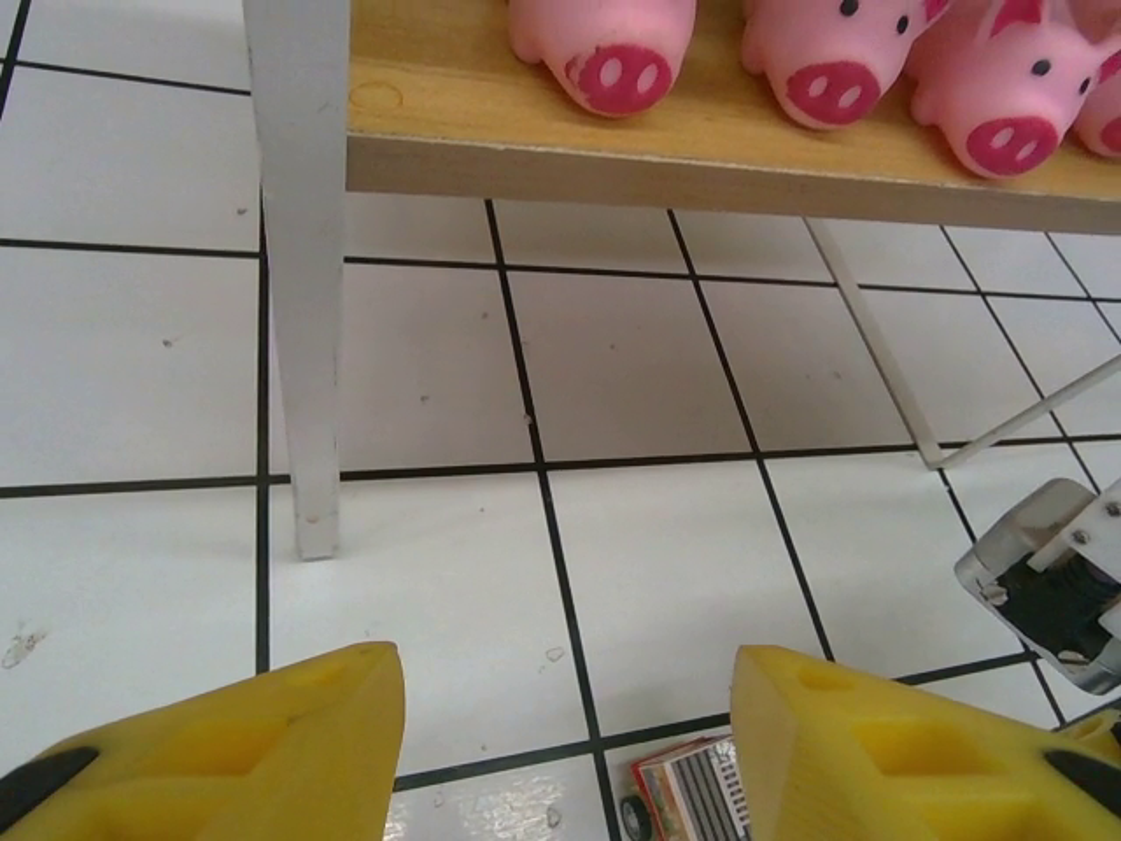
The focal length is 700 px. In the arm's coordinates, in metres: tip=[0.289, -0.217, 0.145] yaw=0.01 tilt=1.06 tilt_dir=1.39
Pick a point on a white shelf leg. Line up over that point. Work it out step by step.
White shelf leg: pixel (298, 281)
Going straight down, the gripper lands at: (419, 777)
Offset right in the image ≈ -0.046 m
Offset up in the image ≈ 0.062 m
Image right, in the arm's axes = (cos(yaw), sin(yaw)) = (cos(0.01), sin(0.01)) = (1.000, 0.010)
Image up, in the arm's axes = (-sin(yaw), cos(yaw)) = (-0.010, 1.000)
Move = offset right · image right + offset up · image up = -0.046 · (1.000, 0.010) + 0.062 · (-0.010, 1.000) = (-0.047, 0.062) m
Goal = tip + move = (0.289, -0.217) + (-0.047, 0.062) = (0.242, -0.155) m
Distance to move = √((-0.047)² + 0.062²) = 0.078 m
Lined up already (within 0.02 m)? 0.078 ≥ 0.02, so no
